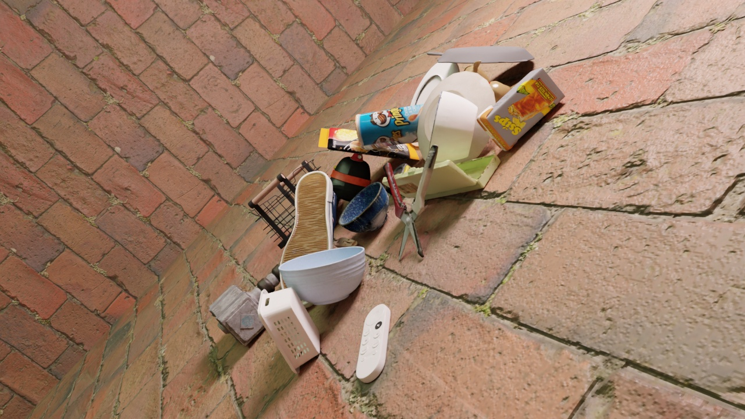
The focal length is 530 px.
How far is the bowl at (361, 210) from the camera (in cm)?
105.1
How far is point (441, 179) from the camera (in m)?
0.885
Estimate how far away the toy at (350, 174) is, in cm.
123.4
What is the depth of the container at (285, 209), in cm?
132.1
